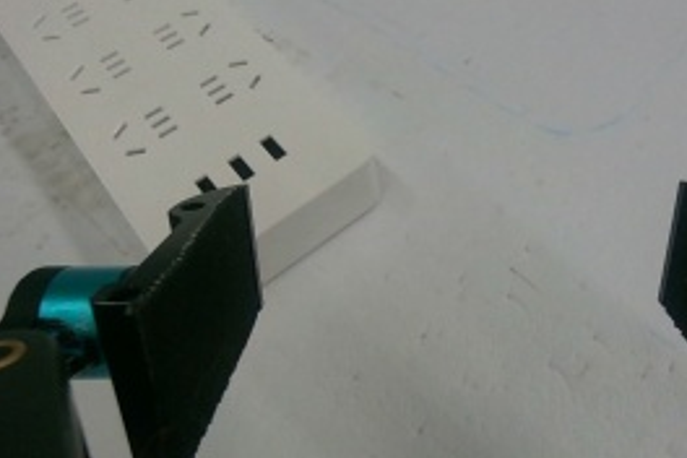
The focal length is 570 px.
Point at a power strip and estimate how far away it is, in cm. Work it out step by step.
Location: (183, 105)
Endpoints: (85, 155), (257, 33)
Size in pixels = √((257 - 85)² + (155 - 33)²) = 211 px
True size ≈ 8.5 cm
Depth = focal length · true size / size in pixels = 570 · 8.5 / 211 = 23.0 cm
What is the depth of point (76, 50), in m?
0.241
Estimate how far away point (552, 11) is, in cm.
28.6
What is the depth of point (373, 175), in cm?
21.6
